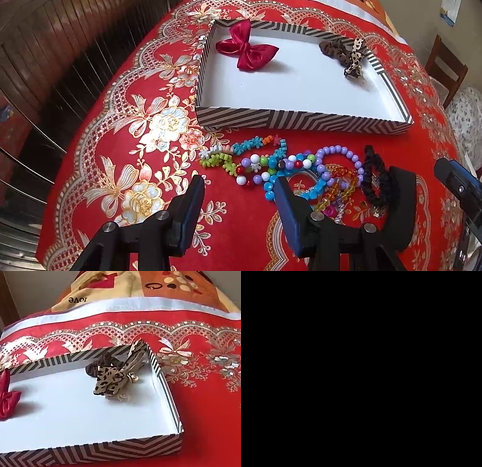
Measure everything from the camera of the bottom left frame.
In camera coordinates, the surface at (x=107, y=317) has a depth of 528 mm.
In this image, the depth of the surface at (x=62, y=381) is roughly 392 mm.
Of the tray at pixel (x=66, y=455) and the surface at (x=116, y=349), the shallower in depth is the tray at pixel (x=66, y=455).
